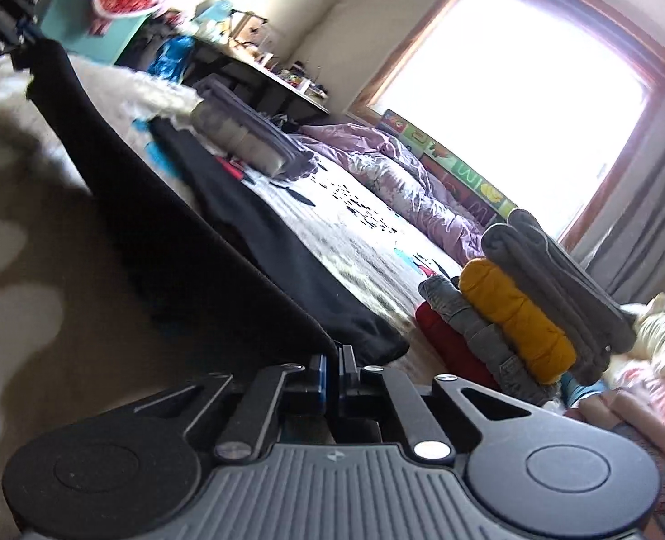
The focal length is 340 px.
> Give me the depth of the spot at <328, 66>. Measure in cm. Roughly is fine.
203 centimetres
> Estimate the camera's range to the spot at <582, 236>. Measure in cm. Roughly is fine.
144 centimetres
> Distance of the spot at <571, 57> from the lens in cm? Roughly is fine.
136 centimetres
